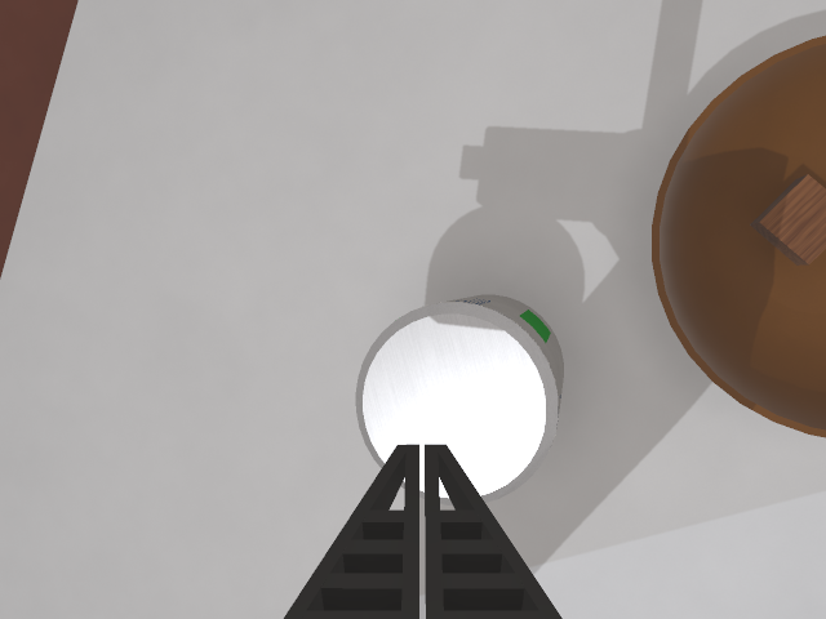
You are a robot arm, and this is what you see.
### Quick one: lateral offset from the jaws to the block? Report lengths in cm.
right: 16.2 cm

### The can: still ahead of the fingertips after they advance 21 cm in the direction they face? Yes or no?
no

### What's the z-distance of the block from the camera? Report lengths in cm.
29.5 cm

### how far is the hand from the spot at <378, 7> at the finger tips
Report lengths in cm.
29.1 cm

### The can: left or right of the hand?
right

### How far does the arm still need to advance before the fingertips are even with the spot at <167, 568>? Report lengths in cm.
14.7 cm

### How far to the side of the end effector does the spot at <584, 596> lie? Report lengths in cm.
right: 8.3 cm

### Estimate how far the spot at <167, 568> sits to the left or right of the gripper tips. Report lengths in cm.
left: 14.6 cm

